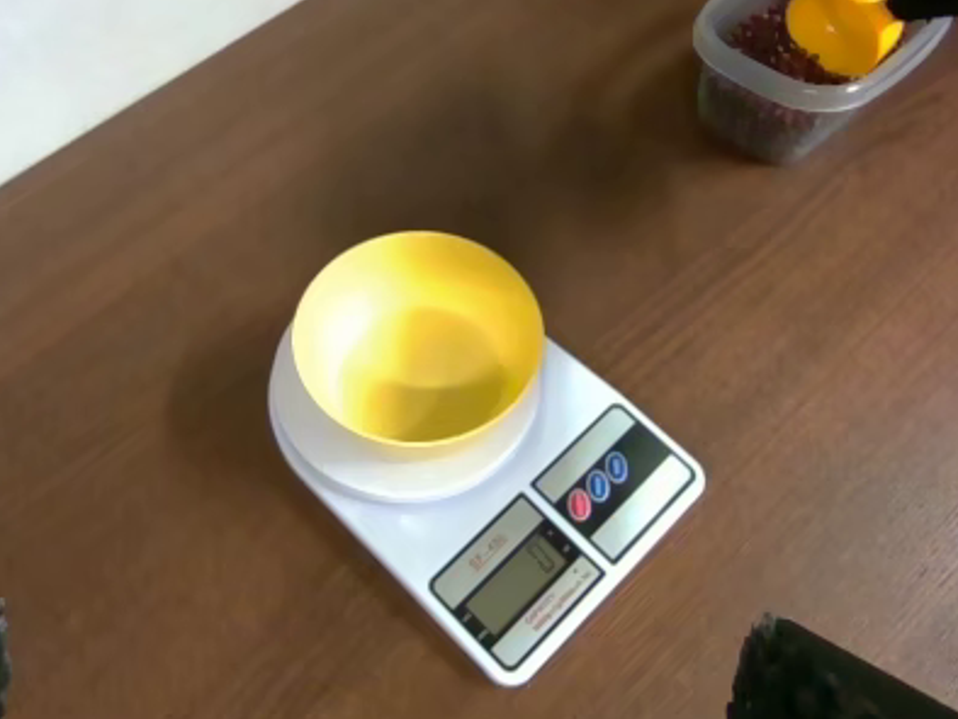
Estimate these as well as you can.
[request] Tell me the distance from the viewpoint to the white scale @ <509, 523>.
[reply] Its depth is about 15.4 in.
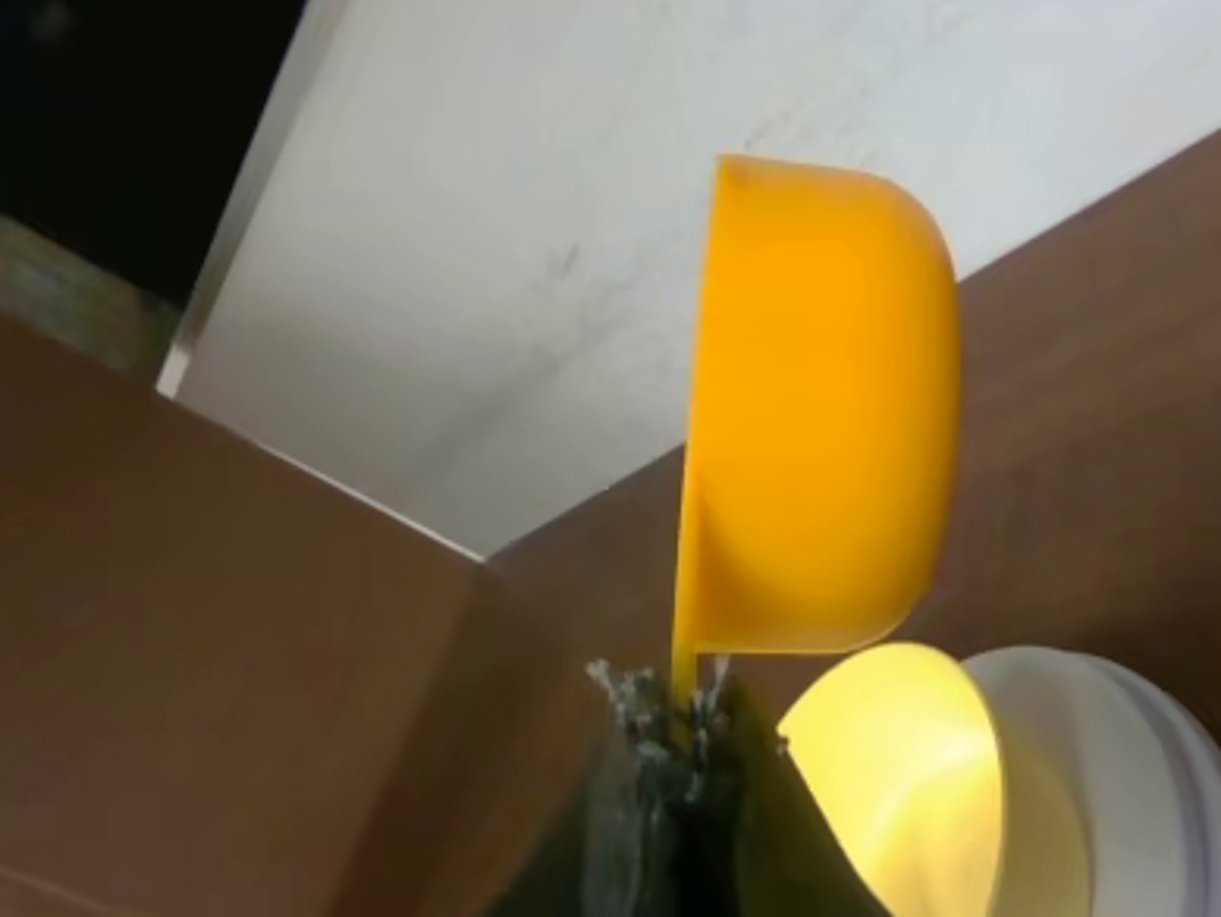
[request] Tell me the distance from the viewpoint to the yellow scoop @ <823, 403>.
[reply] Its depth is about 4.1 in.
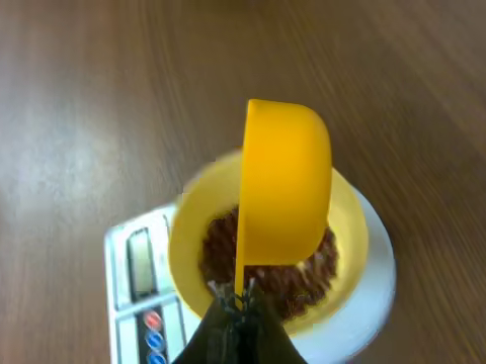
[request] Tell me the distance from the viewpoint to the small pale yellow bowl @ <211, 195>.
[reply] Its depth is about 9.1 in.
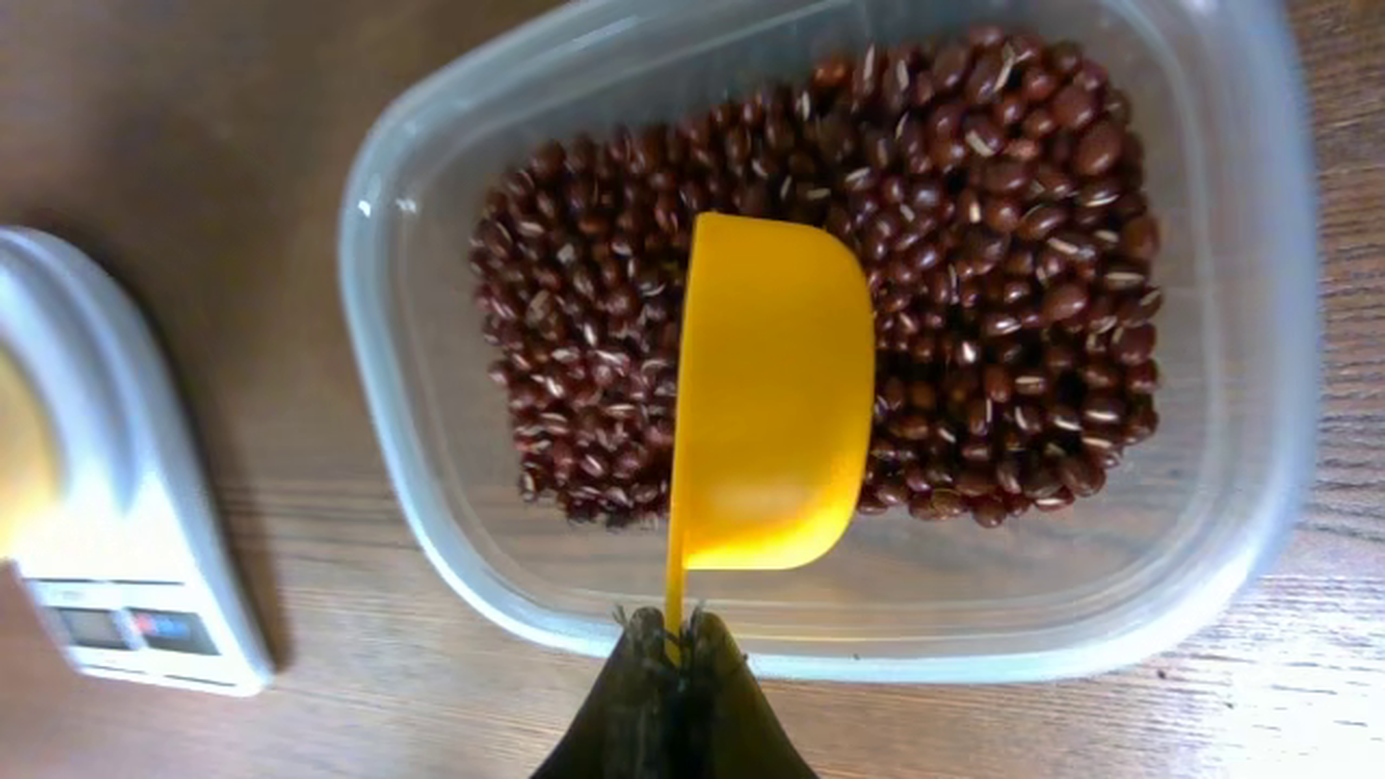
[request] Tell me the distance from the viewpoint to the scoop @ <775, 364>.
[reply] Its depth is about 4.0 in.
